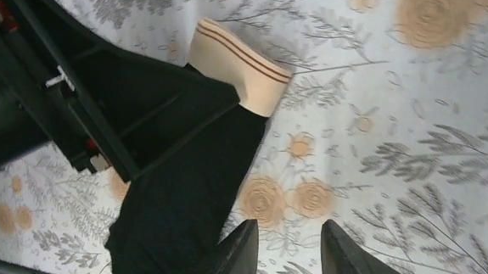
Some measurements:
Prompt: Which of right or left would make the claim 'the beige waistband at [225, 60] isn't on the gripper's ___' a lie, judging by the camera view?
Response: left

Prompt: Which thirds line would the black cloth at [165, 229] have to cross the centre of the frame to reach: left or right?
Response: right

